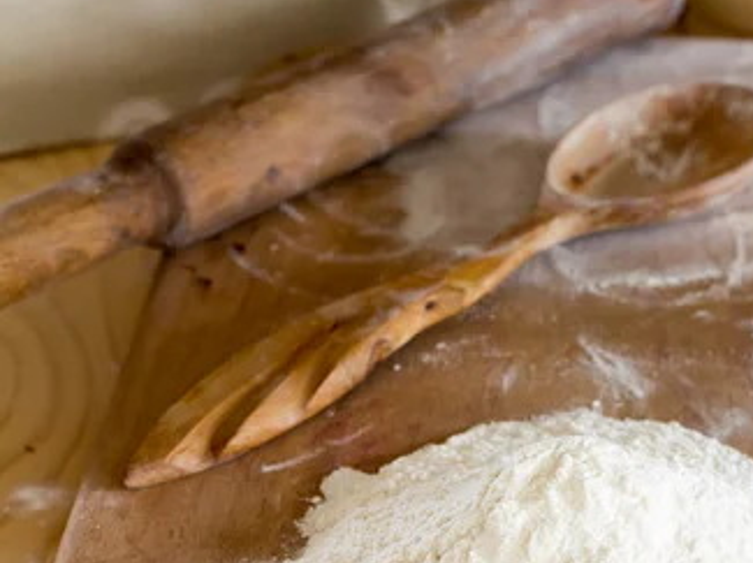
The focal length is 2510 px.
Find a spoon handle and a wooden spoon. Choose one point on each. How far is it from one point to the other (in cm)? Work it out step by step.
Spoon handle: pixel (330, 353), depth ≈ 73.5 cm
Wooden spoon: pixel (381, 320), depth ≈ 74.1 cm
Difference across the image ≈ 1.8 cm
Depth difference = 74.1 − 73.5 = 0.6 cm
Total distance = √(difference across the image² + depth difference²) = √(1.8² + 0.6²) = 1.9 cm
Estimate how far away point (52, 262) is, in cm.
76.3
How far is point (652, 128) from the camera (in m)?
0.849
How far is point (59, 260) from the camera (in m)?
0.765
